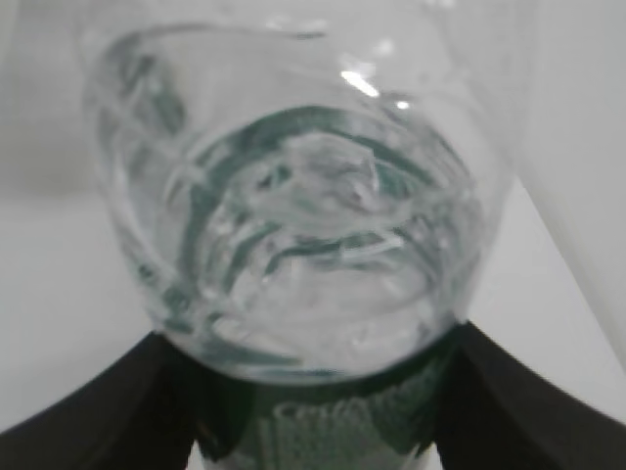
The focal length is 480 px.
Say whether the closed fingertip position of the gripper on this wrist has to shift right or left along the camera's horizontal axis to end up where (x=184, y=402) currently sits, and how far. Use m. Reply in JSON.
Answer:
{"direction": "left", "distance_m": 0.026}

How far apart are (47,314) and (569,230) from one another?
0.389m

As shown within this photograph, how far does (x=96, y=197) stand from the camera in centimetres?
24.2

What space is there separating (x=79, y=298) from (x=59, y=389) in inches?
1.53

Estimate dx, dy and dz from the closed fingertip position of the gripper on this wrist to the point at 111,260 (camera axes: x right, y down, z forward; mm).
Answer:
(-97, -5, 111)

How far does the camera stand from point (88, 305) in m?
0.218

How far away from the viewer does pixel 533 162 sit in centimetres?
42.1

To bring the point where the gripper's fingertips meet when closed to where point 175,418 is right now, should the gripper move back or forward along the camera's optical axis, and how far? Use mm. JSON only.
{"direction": "back", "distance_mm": 27}

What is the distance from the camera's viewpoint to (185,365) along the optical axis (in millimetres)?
98

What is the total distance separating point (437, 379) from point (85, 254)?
182mm

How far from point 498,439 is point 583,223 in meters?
0.377

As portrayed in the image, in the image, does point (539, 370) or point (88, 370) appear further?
point (539, 370)

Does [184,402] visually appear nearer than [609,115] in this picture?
Yes

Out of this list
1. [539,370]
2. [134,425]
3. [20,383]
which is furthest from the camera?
[539,370]

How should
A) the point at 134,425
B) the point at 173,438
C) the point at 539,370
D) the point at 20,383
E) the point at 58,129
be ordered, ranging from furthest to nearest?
the point at 539,370
the point at 58,129
the point at 20,383
the point at 173,438
the point at 134,425

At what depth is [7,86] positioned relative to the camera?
0.241 meters

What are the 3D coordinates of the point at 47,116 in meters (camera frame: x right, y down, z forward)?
(-0.137, -0.052, 0.247)

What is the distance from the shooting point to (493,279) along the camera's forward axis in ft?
1.231

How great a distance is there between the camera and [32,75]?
0.251 m

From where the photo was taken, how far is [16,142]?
0.764 feet

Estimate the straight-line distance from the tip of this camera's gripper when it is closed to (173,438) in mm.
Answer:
42

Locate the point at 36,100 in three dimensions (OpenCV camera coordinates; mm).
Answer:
(-142, -60, 247)

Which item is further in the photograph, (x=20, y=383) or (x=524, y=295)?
(x=524, y=295)

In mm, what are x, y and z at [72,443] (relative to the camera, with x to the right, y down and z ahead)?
(-32, 29, 63)

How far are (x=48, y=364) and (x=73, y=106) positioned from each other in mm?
134

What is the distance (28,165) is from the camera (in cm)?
23.1
